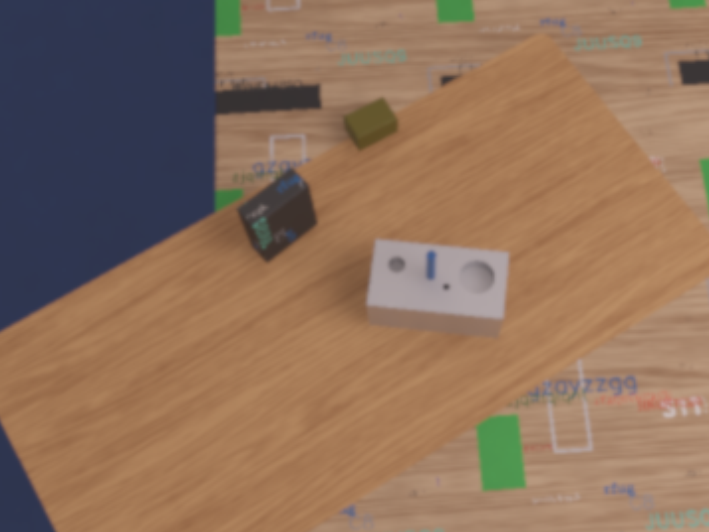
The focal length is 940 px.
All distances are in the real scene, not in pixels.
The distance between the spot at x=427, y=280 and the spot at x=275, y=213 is 5in.
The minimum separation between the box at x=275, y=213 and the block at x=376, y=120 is 3in.
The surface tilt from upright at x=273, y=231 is 0 deg.
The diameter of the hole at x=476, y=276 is 1in.
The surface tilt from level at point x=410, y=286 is 0 deg.
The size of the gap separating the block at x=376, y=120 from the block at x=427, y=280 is 4in.
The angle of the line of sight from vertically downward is 23 deg.
